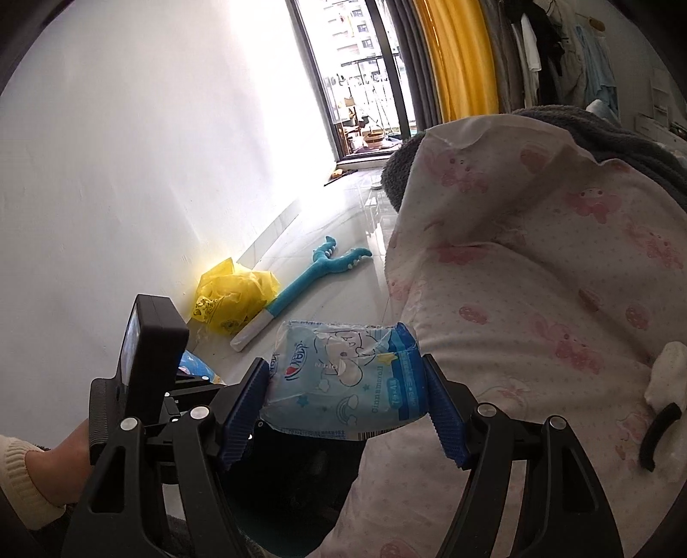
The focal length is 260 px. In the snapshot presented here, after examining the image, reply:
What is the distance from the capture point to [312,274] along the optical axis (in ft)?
3.353

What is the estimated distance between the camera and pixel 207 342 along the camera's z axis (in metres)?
0.923

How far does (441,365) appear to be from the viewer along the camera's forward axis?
188 millimetres

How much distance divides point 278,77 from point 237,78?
42.9 cm

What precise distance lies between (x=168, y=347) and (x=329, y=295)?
84.2cm

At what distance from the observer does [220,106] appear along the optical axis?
3.008 feet

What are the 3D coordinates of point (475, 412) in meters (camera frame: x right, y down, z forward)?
(0.042, 0.039, 0.070)

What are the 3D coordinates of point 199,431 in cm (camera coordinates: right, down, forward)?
(-4.4, 4.3, 6.4)

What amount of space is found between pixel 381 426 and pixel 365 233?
3.875 ft

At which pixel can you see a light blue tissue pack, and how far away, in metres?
(344, 378), 0.101 metres

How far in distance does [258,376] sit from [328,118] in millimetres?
2283

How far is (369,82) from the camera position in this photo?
2.237m

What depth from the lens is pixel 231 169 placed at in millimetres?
1066

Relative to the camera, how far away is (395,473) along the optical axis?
138 mm

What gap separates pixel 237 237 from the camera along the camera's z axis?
3.778 ft

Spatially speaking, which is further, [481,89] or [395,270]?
[481,89]

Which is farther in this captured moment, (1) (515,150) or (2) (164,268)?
(2) (164,268)

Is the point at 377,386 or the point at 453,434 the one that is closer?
the point at 453,434
